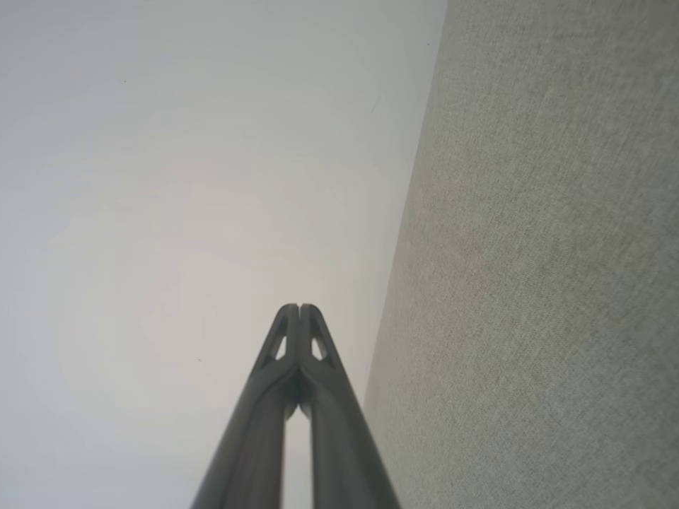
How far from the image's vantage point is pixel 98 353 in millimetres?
531

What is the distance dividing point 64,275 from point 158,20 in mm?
374

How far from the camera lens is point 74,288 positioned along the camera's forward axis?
1.590 feet

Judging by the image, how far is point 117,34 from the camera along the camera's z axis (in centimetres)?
39.7

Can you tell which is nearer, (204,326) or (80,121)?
(80,121)

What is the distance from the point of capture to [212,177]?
48.4 cm

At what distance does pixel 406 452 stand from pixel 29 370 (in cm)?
61.7

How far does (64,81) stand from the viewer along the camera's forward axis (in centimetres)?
39.4

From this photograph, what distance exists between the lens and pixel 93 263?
0.479m

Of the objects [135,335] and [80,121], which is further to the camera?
[135,335]

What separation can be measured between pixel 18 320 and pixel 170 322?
235mm

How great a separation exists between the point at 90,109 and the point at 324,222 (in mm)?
343

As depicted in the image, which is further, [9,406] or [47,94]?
[9,406]

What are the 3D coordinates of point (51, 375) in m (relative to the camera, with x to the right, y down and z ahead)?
(-0.494, 0.206, 0.523)

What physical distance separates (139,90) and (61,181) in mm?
163

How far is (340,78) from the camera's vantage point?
1.564 feet

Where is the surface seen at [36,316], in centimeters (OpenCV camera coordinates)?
(-47.8, 9.6, 48.5)

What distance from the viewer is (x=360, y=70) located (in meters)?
0.479

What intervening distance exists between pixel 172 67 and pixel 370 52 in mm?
254

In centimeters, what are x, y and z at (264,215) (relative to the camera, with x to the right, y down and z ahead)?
(-11.4, -6.0, 51.9)

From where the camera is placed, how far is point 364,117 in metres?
0.500
